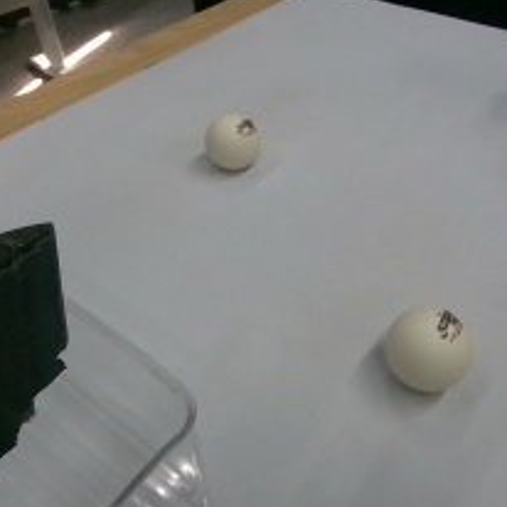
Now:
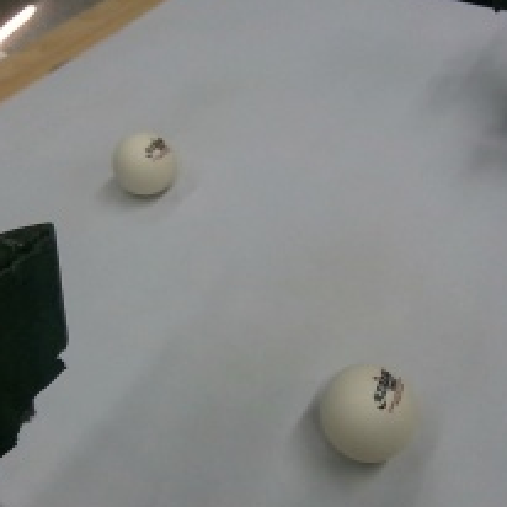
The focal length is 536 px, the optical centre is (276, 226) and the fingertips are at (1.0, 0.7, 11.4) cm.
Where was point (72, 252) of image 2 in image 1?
[164, 211]
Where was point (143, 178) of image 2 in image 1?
[233, 152]
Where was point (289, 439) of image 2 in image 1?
[355, 370]
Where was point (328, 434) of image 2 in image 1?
[392, 366]
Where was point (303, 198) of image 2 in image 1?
[374, 182]
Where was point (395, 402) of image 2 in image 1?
[455, 334]
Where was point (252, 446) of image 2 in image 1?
[321, 374]
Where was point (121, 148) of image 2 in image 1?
[215, 126]
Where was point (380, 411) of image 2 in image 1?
[442, 340]
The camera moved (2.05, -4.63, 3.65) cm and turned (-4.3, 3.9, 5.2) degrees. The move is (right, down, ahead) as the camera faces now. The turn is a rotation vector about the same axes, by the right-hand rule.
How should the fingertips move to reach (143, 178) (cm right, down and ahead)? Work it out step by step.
Same point in image 1: (233, 152)
Lens distortion: small
With the camera's turn undone = (233, 152) rotated by (4.3, -3.9, -5.2) degrees = (187, 116)
Disparity in y = 116 - 178 = -62 px
Pixels from centre = 116 - 226 = -110 px
Depth = (focal length × move down - pixels from centre × move ahead) / disparity = (536 × (-4.63) - (-110) × 3.65) / (-62) = (-2481.68 - (-401.5)) / (-62) = -2080.18 / (-62) = 33.6 cm
Right of the camera = (x - centre x) × depth / focal length = (143 - 276) × 33.6 / 536 = -8.3 cm
Down from the camera = (y - centre y) × depth / focal length = (178 - 226) × 33.6 / 536 = -3.0 cm
Offset = (right, down, depth) - fingertips = (-8.3, -3.0, 33.6) - (1.0, 0.7, 11.4) = (-9.3, -3.7, 22.2) cm
Would the fingertips close on that exact spot? no
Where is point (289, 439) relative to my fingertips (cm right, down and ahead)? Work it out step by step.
Same point in image 1: (355, 370)
Lens distortion: small
With the camera's turn undone = (355, 370) rotated by (4.3, -3.9, -5.2) degrees = (328, 321)
Disparity in y = 321 - 439 = -118 px
Pixels from centre = 321 - 226 = 95 px
Depth = (focal length × move down - pixels from centre × move ahead) / disparity = (536 × (-4.63) - 95 × 3.65) / (-118) = (-2481.68 - 346.75) / (-118) = -2828.43 / (-118) = 24.0 cm
Right of the camera = (x - centre x) × depth / focal length = (289 - 276) × 24.0 / 536 = 0.6 cm
Down from the camera = (y - centre y) × depth / focal length = (439 - 226) × 24.0 / 536 = 9.5 cm
Offset = (right, down, depth) - fingertips = (0.6, 9.5, 24.0) - (1.0, 0.7, 11.4) = (-0.4, 8.8, 12.6) cm
Would the fingertips close on that exact spot? no
